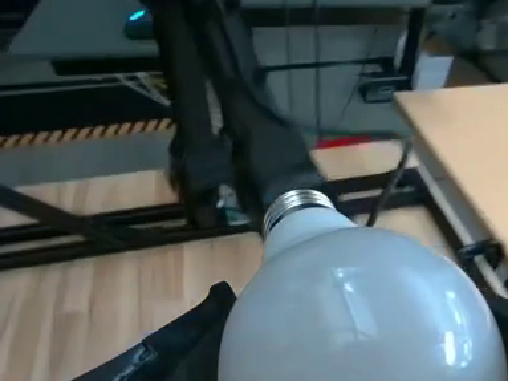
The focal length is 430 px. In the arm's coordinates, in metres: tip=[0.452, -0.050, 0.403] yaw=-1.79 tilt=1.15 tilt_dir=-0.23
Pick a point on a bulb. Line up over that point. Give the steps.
Bulb: at (361, 343)
Going straight down, the gripper lands at: (352, 304)
Error right in the image ~ -0.003 m
Error up in the image ~ -0.026 m
Image right, in the arm's axes = (cos(yaw), sin(yaw)) = (cos(-1.79), sin(-1.79)) = (-0.217, -0.976)
Image up, in the arm's axes = (-sin(yaw), cos(yaw)) = (0.976, -0.217)
Move = error right * image right + error up * image up = -0.003 * (-0.217, -0.976) + (-0.026) * (0.976, -0.217) = (-0.025, 0.009) m
New position = tip + move = (0.452, -0.050) + (-0.025, 0.009) = (0.427, -0.041) m
Length of the move = sqrt((-0.025)**2 + 0.009**2) = 0.027 m
Lined up to begin with (within 0.02 m)? 0.027 >= 0.02, so no
